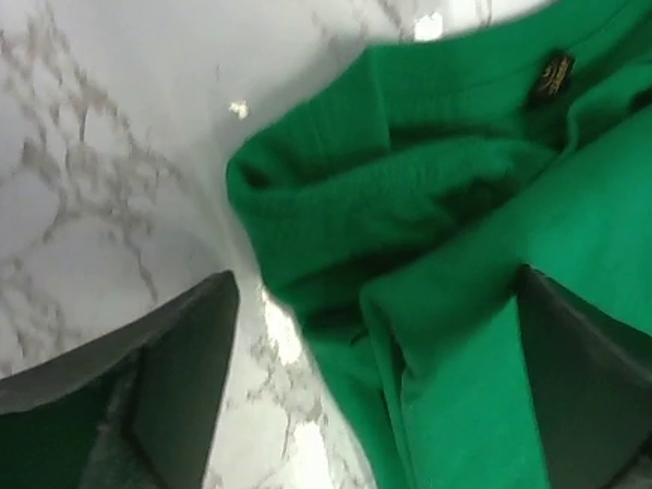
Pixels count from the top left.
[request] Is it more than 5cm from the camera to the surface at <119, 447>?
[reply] yep
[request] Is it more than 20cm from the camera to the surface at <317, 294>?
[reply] nope
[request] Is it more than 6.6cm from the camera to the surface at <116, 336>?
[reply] yep
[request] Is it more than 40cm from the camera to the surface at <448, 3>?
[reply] nope
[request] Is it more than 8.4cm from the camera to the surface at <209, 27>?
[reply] yep
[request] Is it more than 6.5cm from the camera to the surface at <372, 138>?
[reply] yep
